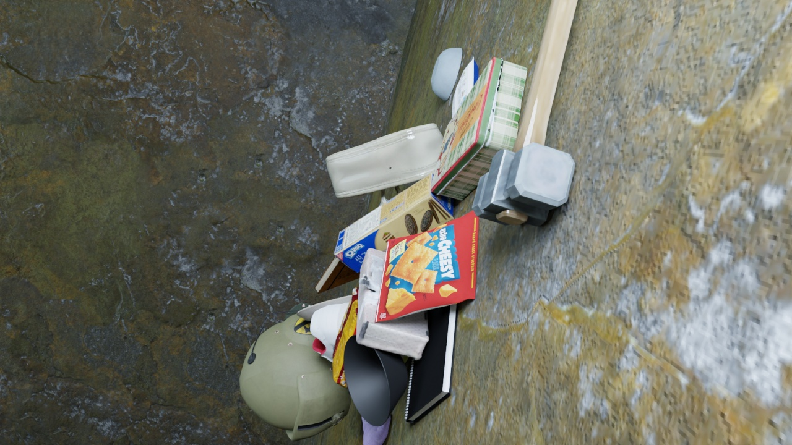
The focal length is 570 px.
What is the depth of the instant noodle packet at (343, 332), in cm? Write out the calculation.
Edges: (356, 288), (340, 385)
True span ≈ 14.9 cm
Apparent span = sqrt((356 - 340)^2 + (385 - 288)^2) = 98 px
Depth = focal length * true span / apparent span = 570 * 14.9 / 98 = 86.7 cm
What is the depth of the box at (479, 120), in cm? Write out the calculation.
Edges: (502, 59), (459, 200)
True span ≈ 19.0 cm
Apparent span = sqrt((502 - 459)^2 + (200 - 59)^2) = 147 px
Depth = focal length * true span / apparent span = 570 * 19.0 / 147 = 73.7 cm
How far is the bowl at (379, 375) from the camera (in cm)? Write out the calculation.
Edges: (375, 349), (375, 426)
True span ≈ 10.6 cm
Apparent span = 426 - 349 = 77 px
Depth = focal length * true span / apparent span = 570 * 10.6 / 77 = 78.5 cm
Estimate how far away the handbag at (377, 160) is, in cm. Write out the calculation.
Edges: (329, 177), (442, 142)
True span ≈ 20.9 cm
Apparent span = sqrt((442 - 329)^2 + (177 - 142)^2) = 118 px
Depth = focal length * true span / apparent span = 570 * 20.9 / 118 = 101.0 cm
